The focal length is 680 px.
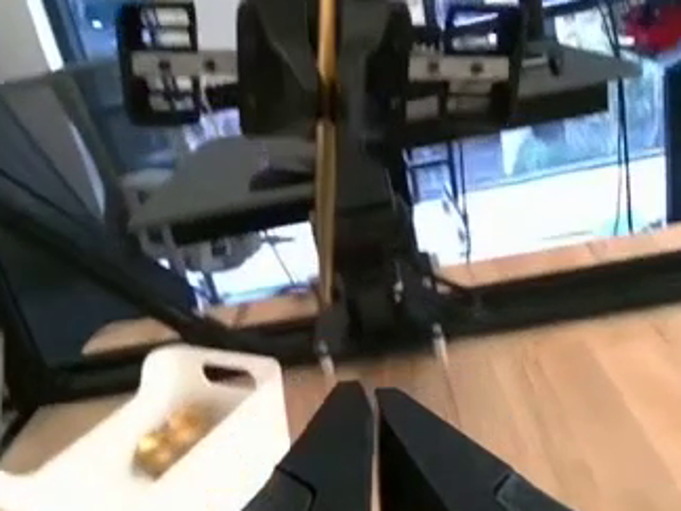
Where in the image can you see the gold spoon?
(324, 148)

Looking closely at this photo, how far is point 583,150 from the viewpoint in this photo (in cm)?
350.7

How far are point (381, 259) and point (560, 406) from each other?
0.21 metres

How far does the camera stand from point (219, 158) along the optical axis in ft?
4.44

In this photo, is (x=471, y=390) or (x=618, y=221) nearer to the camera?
(x=471, y=390)

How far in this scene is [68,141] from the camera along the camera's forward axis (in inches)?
82.02

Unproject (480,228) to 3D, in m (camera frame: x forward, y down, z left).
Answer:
(3.182, -0.123, -0.642)

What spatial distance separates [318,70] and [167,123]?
96 millimetres

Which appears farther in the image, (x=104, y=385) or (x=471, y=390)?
(x=104, y=385)

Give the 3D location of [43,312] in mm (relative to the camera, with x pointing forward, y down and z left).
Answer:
(700, 59, 312)

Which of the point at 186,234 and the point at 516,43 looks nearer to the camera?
the point at 516,43

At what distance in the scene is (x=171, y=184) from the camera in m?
1.26

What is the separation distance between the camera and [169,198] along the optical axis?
1.17 m

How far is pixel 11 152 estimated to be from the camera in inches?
77.59

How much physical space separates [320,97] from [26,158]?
2.01 meters

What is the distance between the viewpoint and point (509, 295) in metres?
0.68

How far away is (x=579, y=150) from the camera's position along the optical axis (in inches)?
138.14

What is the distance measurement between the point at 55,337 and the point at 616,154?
3.30m
